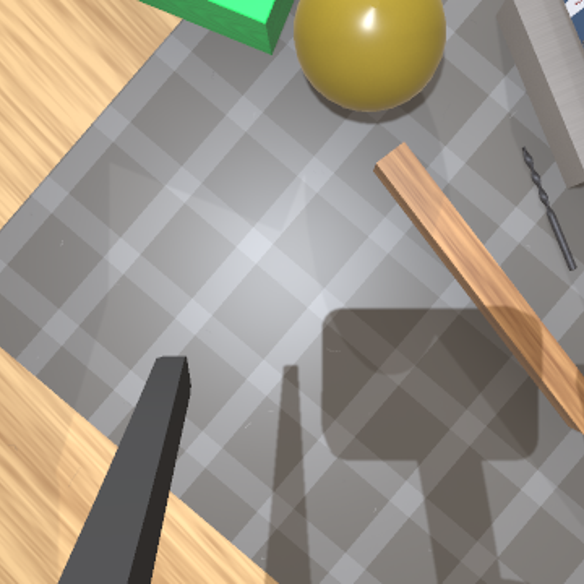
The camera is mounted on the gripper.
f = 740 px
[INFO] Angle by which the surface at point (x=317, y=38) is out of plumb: 40 deg
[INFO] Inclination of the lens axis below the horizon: 88 deg
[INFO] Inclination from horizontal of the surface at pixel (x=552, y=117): 89 deg
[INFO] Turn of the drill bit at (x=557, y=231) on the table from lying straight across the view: 68 deg
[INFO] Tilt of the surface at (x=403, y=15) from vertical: 68 deg
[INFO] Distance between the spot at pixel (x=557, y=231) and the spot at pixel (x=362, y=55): 11.9 cm
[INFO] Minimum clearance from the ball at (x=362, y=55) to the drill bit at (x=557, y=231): 5.4 cm
